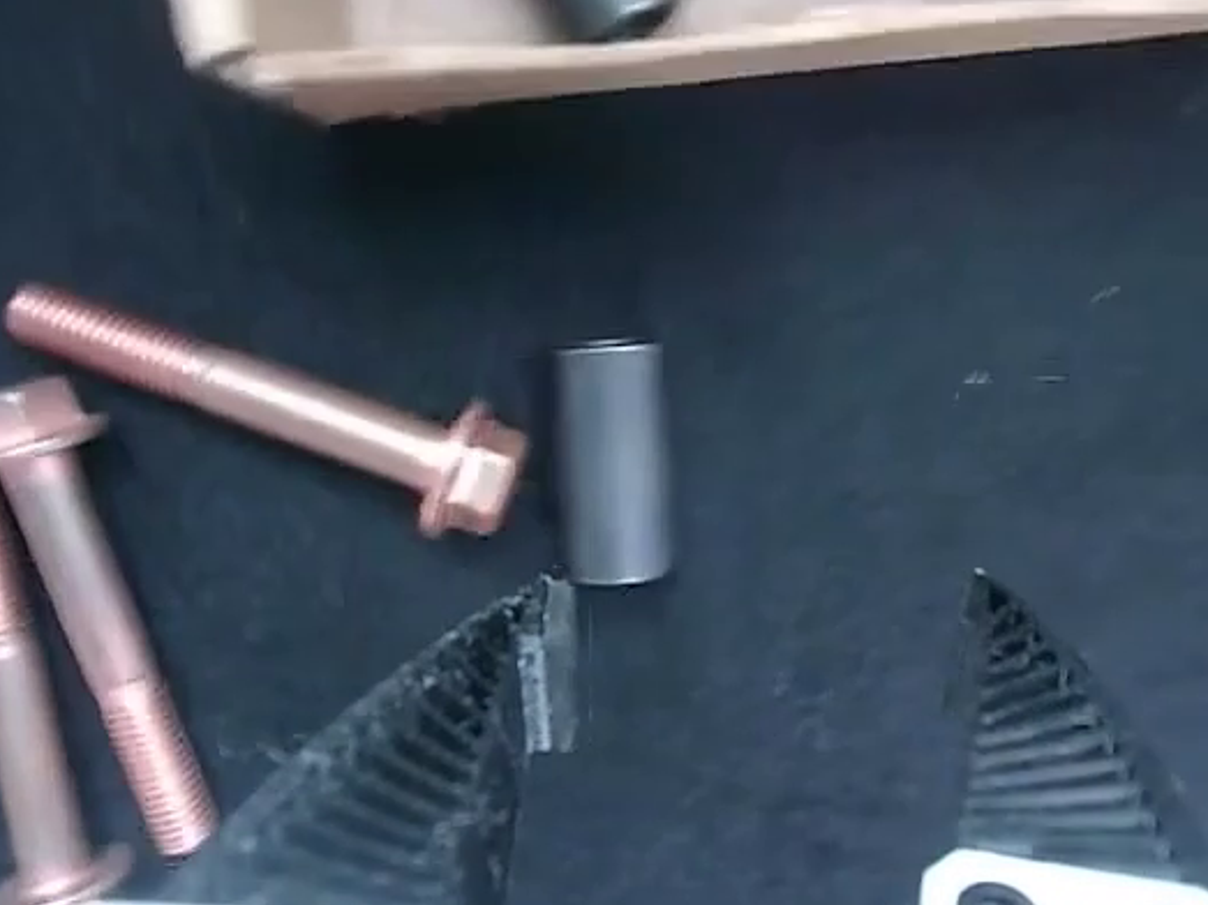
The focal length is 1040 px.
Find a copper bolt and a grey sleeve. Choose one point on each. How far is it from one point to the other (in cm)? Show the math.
Copper bolt: pixel (271, 402), depth ≈ 15.2 cm
Grey sleeve: pixel (610, 460), depth ≈ 15.2 cm
Gap in the image plane ≈ 5.0 cm
Depth gap = 15.2 - 15.2 = 0.0 cm
Straight-line distance = √(gap in the image plane² + depth gap²) = √(5.0² + 0.0²) = 5.0 cm
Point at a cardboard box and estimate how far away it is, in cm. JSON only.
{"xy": [733, 49], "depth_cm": 11.1}
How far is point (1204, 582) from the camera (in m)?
0.166
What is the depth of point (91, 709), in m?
0.165
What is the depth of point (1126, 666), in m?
0.169
